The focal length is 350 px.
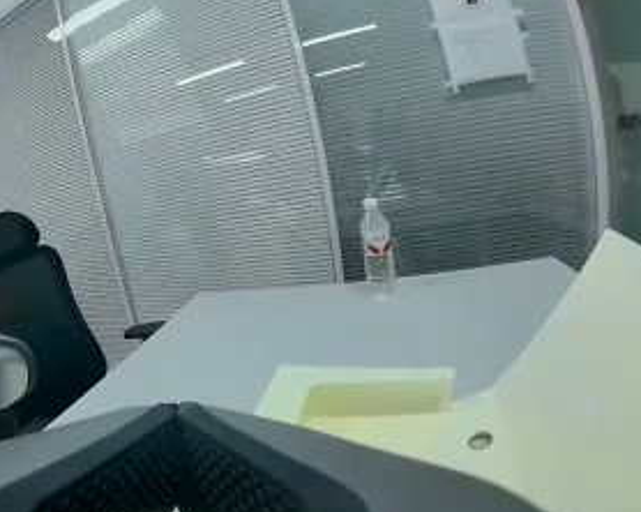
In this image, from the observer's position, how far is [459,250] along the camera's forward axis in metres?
1.451

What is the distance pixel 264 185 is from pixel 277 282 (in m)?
0.420

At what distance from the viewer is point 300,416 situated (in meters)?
0.398

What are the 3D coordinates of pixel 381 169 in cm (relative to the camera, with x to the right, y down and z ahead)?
(24.1, -32.5, 137.6)

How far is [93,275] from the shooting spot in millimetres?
1592

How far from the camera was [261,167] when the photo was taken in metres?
1.386

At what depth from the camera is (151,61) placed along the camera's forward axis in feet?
4.179

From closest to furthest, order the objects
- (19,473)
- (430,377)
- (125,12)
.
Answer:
(19,473), (430,377), (125,12)

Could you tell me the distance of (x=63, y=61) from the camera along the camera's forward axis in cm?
126.9

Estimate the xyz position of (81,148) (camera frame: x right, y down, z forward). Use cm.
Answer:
(-115.1, -55.2, 139.7)

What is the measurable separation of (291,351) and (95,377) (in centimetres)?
83.1

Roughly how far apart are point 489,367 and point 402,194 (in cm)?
94.1

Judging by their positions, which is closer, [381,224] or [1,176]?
[381,224]

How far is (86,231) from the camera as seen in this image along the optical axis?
1.524m

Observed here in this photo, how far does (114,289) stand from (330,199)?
47.44 inches

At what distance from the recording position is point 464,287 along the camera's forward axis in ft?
2.769

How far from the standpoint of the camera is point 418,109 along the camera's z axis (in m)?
1.306

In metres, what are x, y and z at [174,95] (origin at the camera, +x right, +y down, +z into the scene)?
(-0.588, -0.702, 1.315)

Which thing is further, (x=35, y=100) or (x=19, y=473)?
(x=35, y=100)

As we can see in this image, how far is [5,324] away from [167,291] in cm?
89.5

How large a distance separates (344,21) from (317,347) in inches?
46.93

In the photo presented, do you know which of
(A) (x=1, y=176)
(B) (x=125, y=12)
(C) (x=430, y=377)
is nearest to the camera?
(C) (x=430, y=377)

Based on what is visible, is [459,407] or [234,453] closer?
[234,453]
